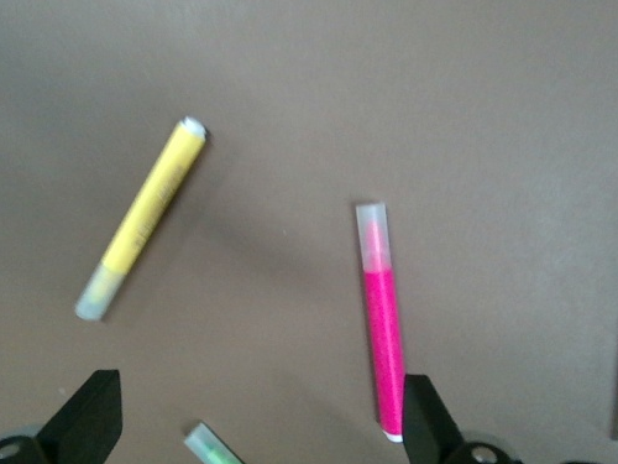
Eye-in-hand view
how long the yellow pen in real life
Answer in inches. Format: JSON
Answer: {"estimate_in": 5.3}
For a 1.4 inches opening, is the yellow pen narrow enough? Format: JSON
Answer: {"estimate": true}
